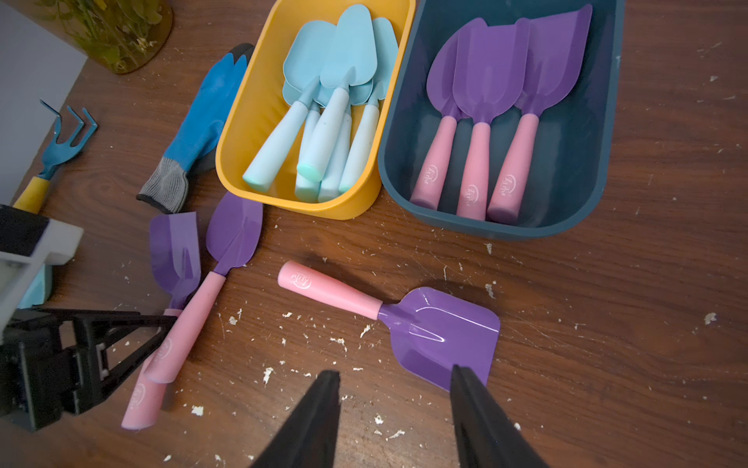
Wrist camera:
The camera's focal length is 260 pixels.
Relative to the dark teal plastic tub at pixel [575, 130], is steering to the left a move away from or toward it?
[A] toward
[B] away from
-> B
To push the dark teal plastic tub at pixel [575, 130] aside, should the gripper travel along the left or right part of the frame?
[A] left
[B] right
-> B
